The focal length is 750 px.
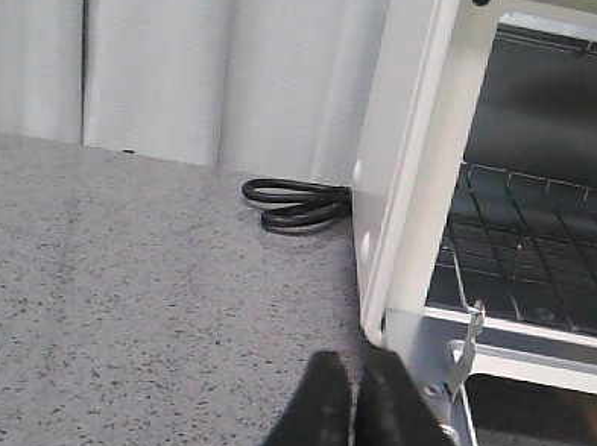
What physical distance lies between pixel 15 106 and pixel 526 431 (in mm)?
469

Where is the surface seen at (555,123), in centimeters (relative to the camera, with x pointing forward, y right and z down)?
(52.0, 18.3, -7.1)

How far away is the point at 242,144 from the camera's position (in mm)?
633

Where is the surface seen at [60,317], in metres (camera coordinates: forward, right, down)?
(0.385, -0.117, 0.047)

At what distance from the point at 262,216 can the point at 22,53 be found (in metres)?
0.239

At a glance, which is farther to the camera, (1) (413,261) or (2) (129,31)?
(2) (129,31)

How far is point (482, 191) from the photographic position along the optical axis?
53.1 centimetres

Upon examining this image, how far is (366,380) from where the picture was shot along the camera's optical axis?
0.100m

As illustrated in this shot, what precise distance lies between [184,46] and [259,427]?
354 millimetres

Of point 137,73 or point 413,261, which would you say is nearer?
point 413,261

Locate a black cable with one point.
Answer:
[296, 205]

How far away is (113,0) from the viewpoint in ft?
1.888

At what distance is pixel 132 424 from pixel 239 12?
0.369m

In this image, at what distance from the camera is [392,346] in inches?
12.78

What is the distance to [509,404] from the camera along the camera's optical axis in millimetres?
367

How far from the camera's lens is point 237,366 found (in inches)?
14.51

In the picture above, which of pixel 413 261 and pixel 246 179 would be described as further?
pixel 246 179

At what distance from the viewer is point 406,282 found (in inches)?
13.46
